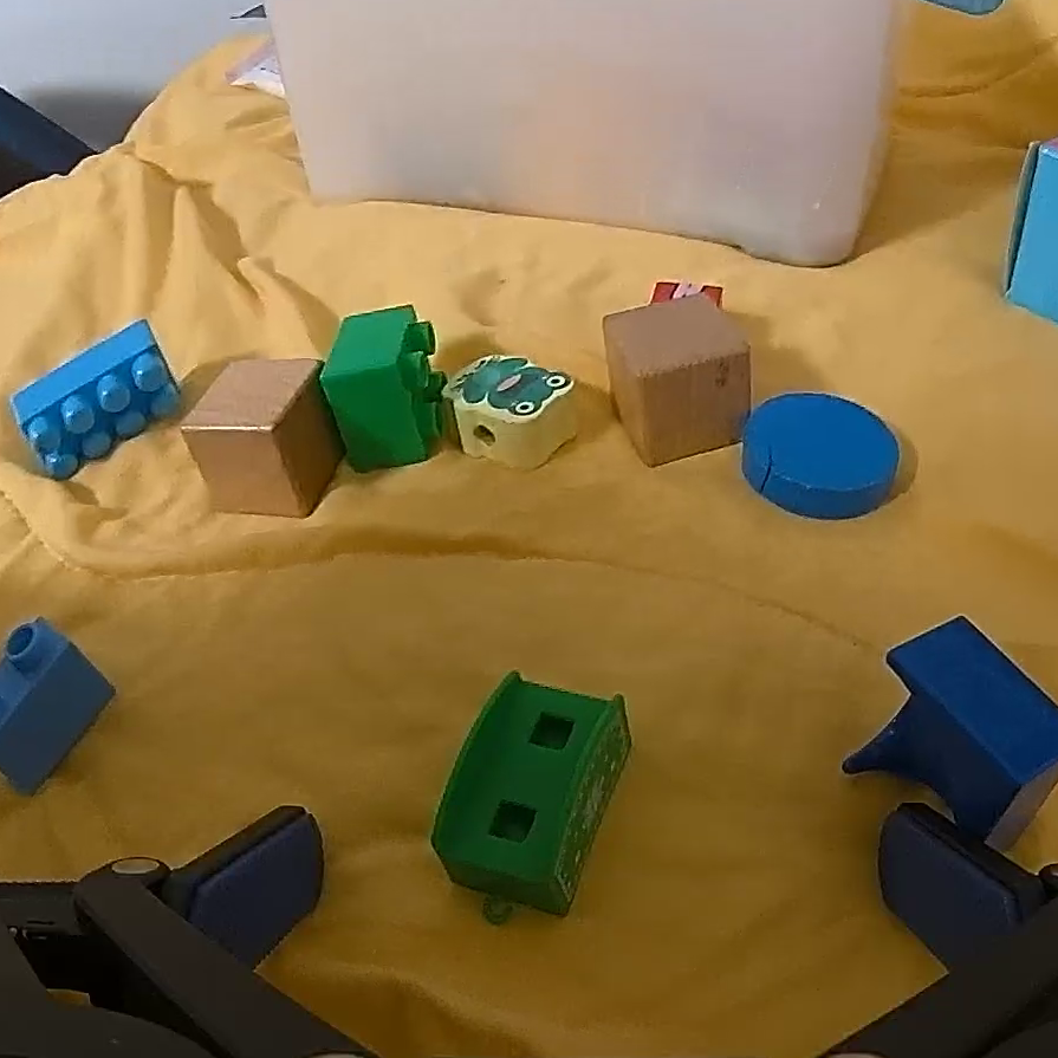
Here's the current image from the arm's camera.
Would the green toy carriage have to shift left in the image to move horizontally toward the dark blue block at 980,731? no
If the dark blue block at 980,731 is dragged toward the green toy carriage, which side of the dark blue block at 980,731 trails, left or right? right
